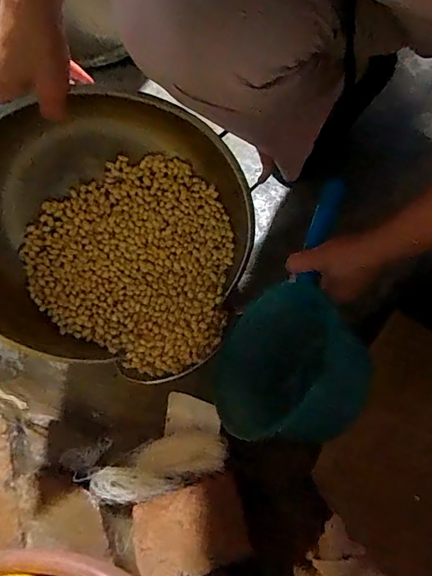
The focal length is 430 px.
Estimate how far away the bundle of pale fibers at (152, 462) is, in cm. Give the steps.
Endpoints: (89, 493), (226, 440)
True span ≈ 21.6 cm
Apparent span = √((226 - 89)² + (493 - 440)²) = 147 px
Depth = focal length · true span / apparent span = 430 · 21.6 / 147 = 63.2 cm
